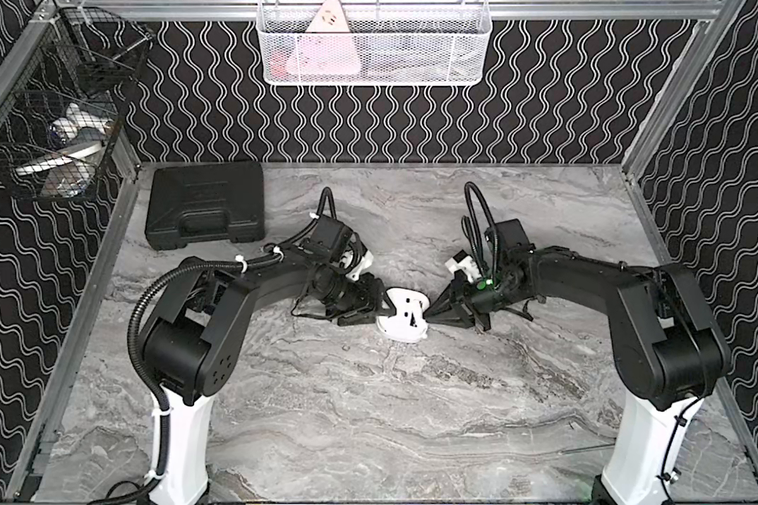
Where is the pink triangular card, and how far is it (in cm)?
(327, 46), 88.1 cm
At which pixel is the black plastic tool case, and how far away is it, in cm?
(202, 201), 109.4 cm
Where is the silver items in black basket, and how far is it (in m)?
(74, 140), 0.872 m
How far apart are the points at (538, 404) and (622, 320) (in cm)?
40.0
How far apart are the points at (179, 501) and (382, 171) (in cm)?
80.2
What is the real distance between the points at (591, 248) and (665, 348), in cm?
59.1
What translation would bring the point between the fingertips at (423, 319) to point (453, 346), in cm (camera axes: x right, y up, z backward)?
5.5, -5.1, -1.4
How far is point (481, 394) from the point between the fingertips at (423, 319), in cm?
15.7
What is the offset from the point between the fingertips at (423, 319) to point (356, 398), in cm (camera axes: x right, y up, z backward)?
-11.9, -12.5, 4.2
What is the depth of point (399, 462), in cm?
82.9
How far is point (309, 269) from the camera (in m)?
0.73
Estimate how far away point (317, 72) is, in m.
0.92
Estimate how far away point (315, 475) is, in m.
0.82
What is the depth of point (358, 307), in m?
0.87
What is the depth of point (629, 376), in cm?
55.2
